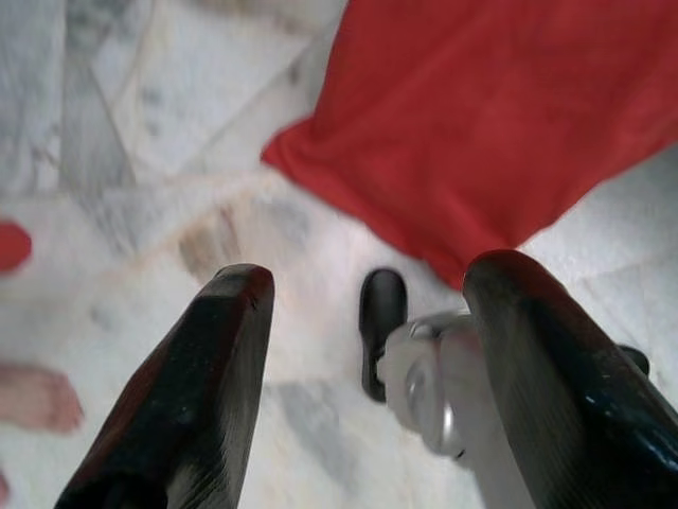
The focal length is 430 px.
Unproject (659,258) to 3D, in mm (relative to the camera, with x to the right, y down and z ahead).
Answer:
(433, 5, 578)

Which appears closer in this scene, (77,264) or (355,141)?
(355,141)

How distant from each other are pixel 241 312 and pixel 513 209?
1.212 feet

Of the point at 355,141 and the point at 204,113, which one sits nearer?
the point at 355,141

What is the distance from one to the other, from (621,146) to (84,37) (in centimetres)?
70.8

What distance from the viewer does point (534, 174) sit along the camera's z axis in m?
0.36

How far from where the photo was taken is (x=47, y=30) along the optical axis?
0.64 m

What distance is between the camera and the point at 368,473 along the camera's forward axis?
610 mm

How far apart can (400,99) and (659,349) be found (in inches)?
19.93

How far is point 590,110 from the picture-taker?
30.5 centimetres

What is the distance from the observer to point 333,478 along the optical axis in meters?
0.61

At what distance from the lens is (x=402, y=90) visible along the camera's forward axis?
0.37 metres

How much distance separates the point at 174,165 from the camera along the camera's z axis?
62.4cm

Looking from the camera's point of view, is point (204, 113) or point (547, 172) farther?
point (204, 113)

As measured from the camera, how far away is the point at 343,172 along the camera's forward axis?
51.2 cm

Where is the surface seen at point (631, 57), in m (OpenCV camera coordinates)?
(0.186, -0.125, 0.272)

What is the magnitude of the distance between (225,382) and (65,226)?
699 mm
